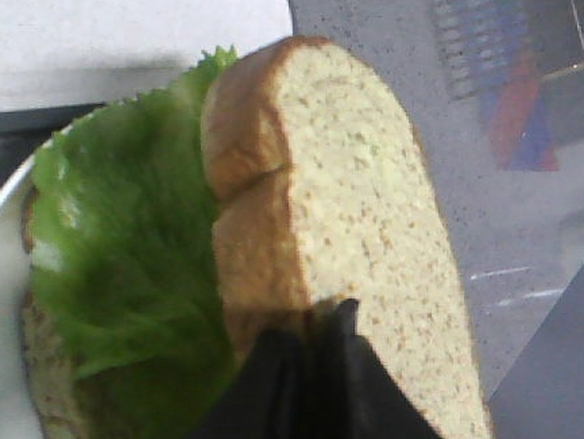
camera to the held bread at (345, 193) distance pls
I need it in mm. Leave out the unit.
140

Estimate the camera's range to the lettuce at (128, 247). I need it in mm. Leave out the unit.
162

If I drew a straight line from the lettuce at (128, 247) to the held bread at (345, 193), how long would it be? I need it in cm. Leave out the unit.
5.7

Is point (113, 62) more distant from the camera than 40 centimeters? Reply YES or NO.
NO

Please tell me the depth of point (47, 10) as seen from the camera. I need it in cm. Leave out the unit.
19.7

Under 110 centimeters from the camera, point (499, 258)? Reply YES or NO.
YES

